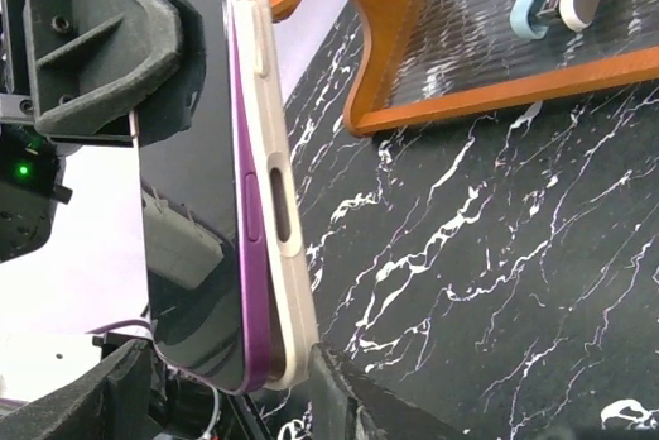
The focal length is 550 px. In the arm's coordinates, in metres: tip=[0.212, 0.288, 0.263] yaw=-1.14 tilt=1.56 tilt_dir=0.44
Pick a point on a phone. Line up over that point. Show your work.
Phone: at (222, 238)
Where the gripper would land: (227, 352)
Offset right in the picture ≈ 0.017 m
Offset up in the picture ≈ 0.021 m
Picture right, in the arm's axes = (cos(yaw), sin(yaw)) = (cos(-1.14), sin(-1.14)) = (0.418, -0.909)
Picture up, in the arm's axes = (-sin(yaw), cos(yaw)) = (0.909, 0.418)
Move = offset right × picture right + offset up × picture up = 0.017 × (0.418, -0.909) + 0.021 × (0.909, 0.418) = (0.026, -0.007) m
New position = tip + move = (0.212, 0.288) + (0.026, -0.007) = (0.238, 0.281) m
Distance to move = √(0.026² + (-0.007)²) = 0.027 m
Already lined up (within 0.02 m)? 0.027 ≥ 0.02, so no
